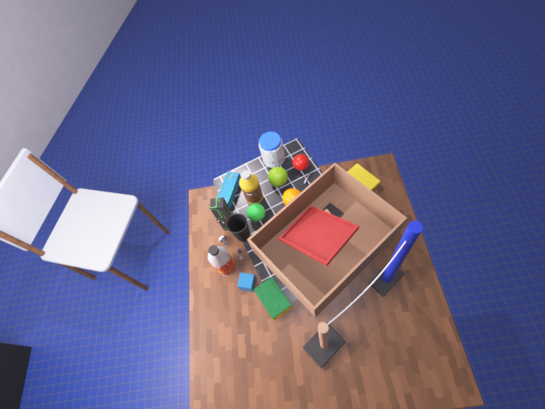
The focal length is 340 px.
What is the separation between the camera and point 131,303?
6.878ft

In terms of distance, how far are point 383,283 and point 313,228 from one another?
276 mm

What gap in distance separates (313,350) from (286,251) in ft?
1.060

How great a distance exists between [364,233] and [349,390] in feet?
1.578

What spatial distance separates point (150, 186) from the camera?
8.180 ft

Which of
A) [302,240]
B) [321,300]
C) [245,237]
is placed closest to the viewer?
[321,300]

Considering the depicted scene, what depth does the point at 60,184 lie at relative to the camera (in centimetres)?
186.7

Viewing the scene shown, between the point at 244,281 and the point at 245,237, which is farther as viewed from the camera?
the point at 245,237

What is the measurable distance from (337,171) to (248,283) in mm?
486

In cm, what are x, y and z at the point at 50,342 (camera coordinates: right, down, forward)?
(-133.5, 82.8, 205.4)

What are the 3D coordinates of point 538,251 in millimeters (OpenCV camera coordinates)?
(1482, 264, 1905)

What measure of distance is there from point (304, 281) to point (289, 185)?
0.371m

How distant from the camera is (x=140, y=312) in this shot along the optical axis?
2062 millimetres

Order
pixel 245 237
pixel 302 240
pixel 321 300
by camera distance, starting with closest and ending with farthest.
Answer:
pixel 321 300 → pixel 302 240 → pixel 245 237

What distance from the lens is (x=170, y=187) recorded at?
2.462 meters

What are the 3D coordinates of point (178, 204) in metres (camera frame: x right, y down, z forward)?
(-0.653, 0.002, 2.384)

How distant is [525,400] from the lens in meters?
1.604

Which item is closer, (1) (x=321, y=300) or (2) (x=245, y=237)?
(1) (x=321, y=300)

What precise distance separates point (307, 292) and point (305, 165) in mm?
468

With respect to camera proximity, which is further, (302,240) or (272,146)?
(272,146)

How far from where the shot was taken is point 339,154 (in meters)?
2.393

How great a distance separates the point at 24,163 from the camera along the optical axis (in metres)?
1.647

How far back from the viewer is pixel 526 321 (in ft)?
5.758
